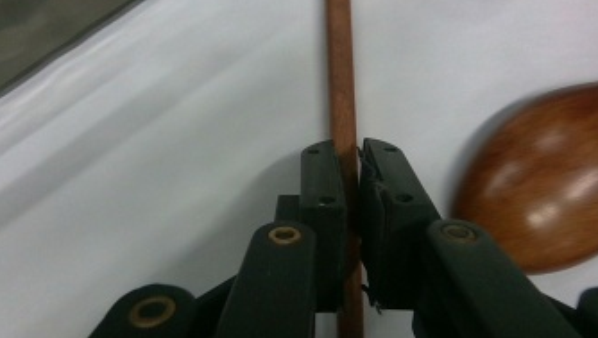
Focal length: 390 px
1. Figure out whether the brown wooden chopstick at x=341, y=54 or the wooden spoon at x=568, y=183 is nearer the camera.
wooden spoon
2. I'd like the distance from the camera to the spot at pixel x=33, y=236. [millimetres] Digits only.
115
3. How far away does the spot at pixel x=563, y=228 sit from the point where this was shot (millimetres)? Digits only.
92
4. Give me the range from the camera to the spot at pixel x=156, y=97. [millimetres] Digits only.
120
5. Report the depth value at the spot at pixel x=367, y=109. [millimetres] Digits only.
113
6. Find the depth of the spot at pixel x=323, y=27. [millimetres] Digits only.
121
